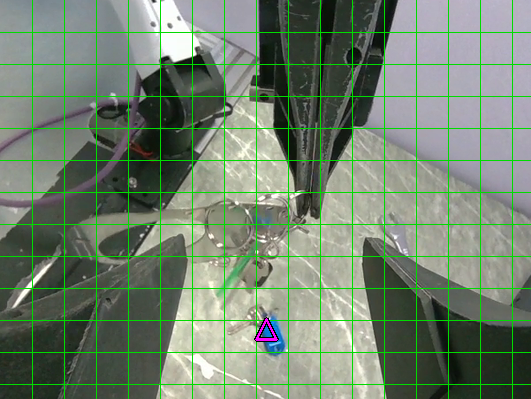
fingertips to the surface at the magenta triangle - 0.320 meters
